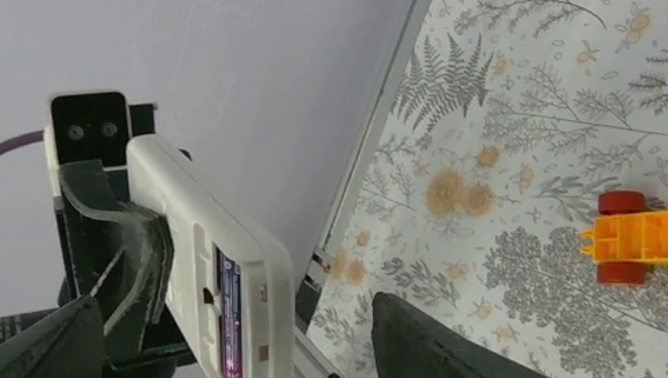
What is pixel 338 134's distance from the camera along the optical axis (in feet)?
2.54

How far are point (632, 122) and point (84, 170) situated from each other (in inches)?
14.89

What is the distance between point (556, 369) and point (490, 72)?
10.36 inches

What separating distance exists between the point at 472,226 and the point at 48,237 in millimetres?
440

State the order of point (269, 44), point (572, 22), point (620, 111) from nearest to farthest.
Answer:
point (620, 111) → point (572, 22) → point (269, 44)

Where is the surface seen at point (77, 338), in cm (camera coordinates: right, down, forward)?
(-5.3, 3.1, 11.5)

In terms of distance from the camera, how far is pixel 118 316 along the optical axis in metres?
0.21

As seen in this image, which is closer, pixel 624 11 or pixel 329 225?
pixel 624 11

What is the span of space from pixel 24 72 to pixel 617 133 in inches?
20.43

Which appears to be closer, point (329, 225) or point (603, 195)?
point (603, 195)

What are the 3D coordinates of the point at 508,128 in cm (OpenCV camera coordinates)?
(14.6, -5.0, 54.5)

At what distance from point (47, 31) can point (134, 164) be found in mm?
412

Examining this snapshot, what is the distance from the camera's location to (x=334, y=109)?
76.0 centimetres

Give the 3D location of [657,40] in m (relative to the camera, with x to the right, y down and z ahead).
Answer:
(0.221, -0.102, 0.460)

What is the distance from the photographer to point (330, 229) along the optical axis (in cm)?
75.3

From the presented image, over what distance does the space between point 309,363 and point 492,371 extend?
63.1 centimetres

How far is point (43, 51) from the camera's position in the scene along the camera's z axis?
56.0 cm

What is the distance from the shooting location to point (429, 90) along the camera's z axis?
63.1 cm

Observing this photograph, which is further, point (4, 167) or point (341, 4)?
point (341, 4)

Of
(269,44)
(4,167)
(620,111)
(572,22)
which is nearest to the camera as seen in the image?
(620,111)

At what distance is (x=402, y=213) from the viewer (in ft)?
2.06

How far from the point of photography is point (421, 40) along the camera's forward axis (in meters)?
0.66

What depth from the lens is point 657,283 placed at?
425 millimetres
